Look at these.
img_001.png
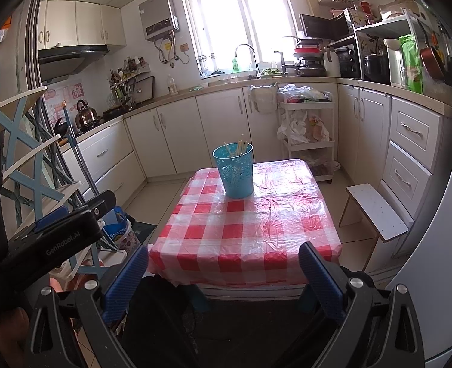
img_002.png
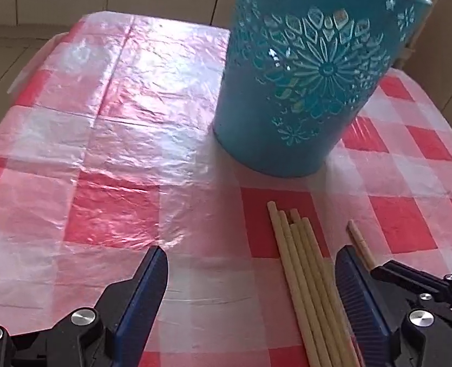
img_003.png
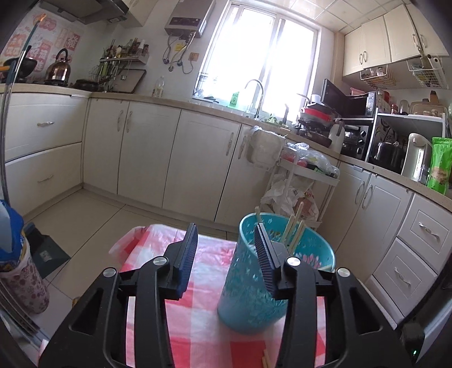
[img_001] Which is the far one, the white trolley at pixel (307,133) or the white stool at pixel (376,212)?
The white trolley

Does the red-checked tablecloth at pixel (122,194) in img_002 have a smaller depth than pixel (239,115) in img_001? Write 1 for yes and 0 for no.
1

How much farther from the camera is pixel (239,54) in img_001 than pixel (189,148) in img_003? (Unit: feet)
1.8 feet

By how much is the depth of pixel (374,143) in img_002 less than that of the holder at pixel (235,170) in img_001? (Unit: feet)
0.9 feet

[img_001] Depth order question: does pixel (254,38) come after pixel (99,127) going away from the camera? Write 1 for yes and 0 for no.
1

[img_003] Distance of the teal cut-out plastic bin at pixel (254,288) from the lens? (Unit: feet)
0.5 feet

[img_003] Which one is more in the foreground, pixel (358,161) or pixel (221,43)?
Pixel (358,161)

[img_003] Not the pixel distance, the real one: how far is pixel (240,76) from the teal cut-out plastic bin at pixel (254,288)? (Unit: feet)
5.7 feet

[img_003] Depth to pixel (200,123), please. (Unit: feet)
3.2 feet

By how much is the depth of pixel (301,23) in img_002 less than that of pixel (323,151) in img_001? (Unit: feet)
3.5 feet

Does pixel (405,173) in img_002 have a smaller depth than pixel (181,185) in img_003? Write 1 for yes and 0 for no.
1

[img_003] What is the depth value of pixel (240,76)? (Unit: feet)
4.8 feet

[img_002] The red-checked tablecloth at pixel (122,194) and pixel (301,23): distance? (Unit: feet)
0.5 feet

